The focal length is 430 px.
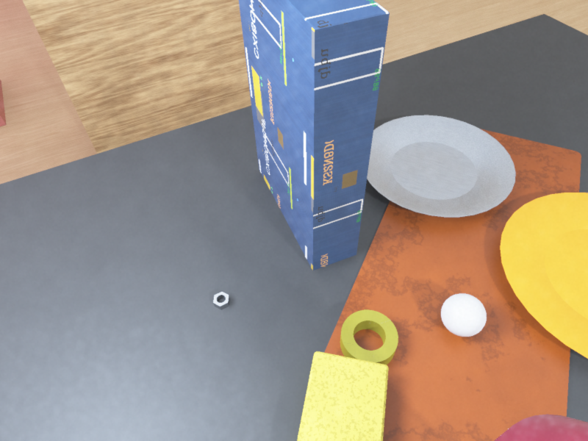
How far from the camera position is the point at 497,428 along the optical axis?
0.389m

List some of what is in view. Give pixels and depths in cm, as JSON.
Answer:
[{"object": "nut", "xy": [219, 297], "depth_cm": 48.2}, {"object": "plate", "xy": [439, 166], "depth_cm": 60.7}, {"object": "box", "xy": [315, 112], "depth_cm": 34.0}]

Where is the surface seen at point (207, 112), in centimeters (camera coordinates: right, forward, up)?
(-37.8, 189.7, 47.4)

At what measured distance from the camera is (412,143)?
0.641 meters

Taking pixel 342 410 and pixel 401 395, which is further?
pixel 401 395

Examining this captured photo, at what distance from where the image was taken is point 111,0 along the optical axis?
143.5 centimetres

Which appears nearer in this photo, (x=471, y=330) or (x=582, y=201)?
(x=471, y=330)

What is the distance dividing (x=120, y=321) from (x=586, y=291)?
1.671ft

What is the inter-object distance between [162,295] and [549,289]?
16.86 inches

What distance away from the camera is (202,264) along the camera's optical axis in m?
0.518

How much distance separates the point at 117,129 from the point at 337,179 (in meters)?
1.583

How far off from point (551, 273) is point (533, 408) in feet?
0.523

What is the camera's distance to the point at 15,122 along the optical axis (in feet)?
6.521

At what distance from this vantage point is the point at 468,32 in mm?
2410

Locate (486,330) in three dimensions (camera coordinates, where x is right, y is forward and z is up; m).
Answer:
(0.200, 0.451, -0.114)

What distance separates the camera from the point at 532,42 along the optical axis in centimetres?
83.4

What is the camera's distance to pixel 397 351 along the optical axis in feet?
1.439

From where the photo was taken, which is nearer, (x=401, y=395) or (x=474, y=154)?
(x=401, y=395)
